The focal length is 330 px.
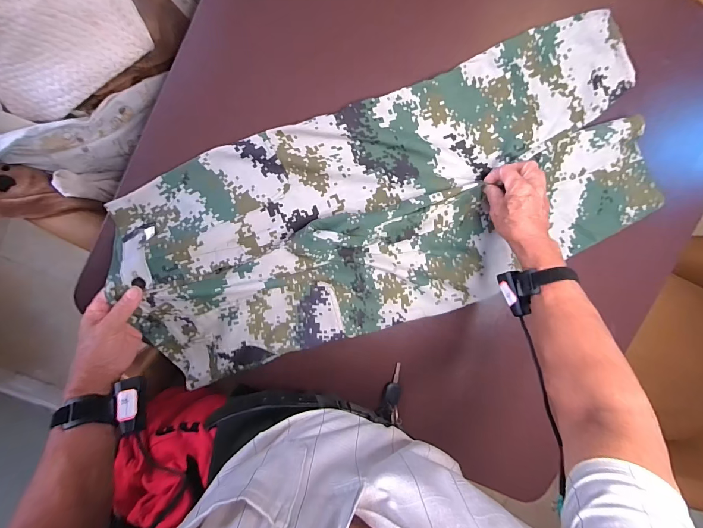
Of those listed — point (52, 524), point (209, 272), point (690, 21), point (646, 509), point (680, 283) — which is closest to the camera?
point (646, 509)

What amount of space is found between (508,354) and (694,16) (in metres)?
0.68

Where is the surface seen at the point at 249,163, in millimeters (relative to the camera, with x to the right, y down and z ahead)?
(-174, -171, 556)

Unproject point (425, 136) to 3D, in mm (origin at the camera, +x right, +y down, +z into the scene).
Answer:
(128, -223, 572)

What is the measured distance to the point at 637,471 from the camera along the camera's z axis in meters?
0.30

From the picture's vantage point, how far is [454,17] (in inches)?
23.51

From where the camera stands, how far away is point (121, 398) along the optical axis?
0.44 m

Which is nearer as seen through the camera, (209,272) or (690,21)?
(209,272)

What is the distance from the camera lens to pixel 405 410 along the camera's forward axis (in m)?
0.74

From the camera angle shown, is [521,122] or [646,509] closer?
[646,509]

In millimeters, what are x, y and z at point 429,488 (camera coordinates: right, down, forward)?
(67, 192, 289)

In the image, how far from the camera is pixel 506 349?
2.093ft

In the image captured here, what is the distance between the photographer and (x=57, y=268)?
1.29 m

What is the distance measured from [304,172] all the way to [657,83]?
0.70 m

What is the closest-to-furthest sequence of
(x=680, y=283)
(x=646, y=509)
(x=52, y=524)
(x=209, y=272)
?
(x=646, y=509) < (x=52, y=524) < (x=209, y=272) < (x=680, y=283)

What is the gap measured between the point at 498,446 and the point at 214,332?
1.902ft

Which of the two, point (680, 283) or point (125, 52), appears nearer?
point (125, 52)

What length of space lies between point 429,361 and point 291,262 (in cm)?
36.0

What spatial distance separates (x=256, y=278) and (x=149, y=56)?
1.716 feet

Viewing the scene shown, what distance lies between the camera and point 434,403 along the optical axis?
717 mm

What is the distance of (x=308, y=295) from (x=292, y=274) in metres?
0.05

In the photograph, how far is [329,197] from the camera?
576mm

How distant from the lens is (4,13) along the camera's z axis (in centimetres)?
50.0
